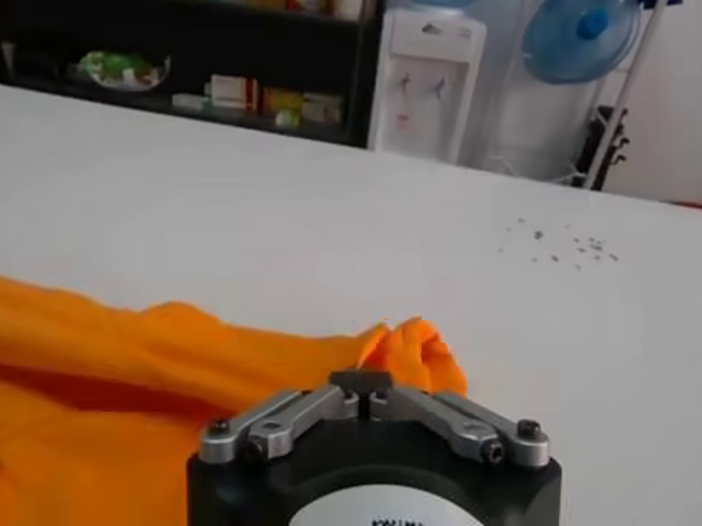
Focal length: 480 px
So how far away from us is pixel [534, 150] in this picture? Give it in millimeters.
Somewhere near 1786 millimeters.
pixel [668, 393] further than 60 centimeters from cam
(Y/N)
N
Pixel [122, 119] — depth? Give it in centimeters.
It's 63.4 centimeters away.
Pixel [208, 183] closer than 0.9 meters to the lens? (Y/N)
Y
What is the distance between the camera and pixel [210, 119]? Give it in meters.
About 1.713 meters from the camera.
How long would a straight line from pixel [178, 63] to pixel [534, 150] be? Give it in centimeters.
Just about 143.2 centimeters.
